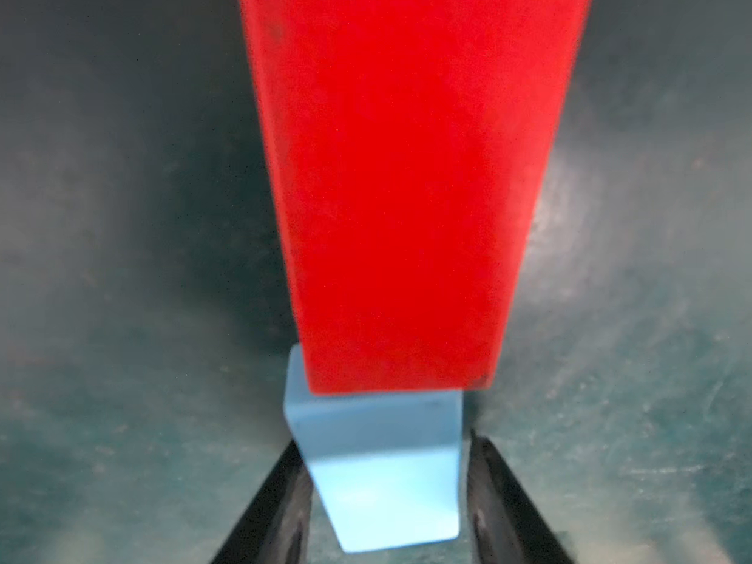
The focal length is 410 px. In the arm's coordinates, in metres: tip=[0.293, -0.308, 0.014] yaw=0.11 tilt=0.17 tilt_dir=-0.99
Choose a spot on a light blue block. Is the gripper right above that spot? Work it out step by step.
Light blue block: pixel (379, 473)
Going straight down, the gripper lands at: (391, 466)
Error right in the image ≈ -0.003 m
Error up in the image ≈ 0.014 m
Image right, in the arm's axes = (cos(yaw), sin(yaw)) = (cos(0.11), sin(0.11)) = (0.994, 0.110)
Image up, in the arm's axes = (-sin(yaw), cos(yaw)) = (-0.110, 0.994)
Move = error right · image right + error up · image up = -0.003 · (0.994, 0.110) + 0.014 · (-0.110, 0.994) = (-0.005, 0.014) m
Goal = tip + move = (0.293, -0.308) + (-0.005, 0.014) = (0.288, -0.294) m
Distance to move = √((-0.005)² + 0.014²) = 0.015 m
Lined up (within 0.02 m)? 0.015 < 0.02, so yes
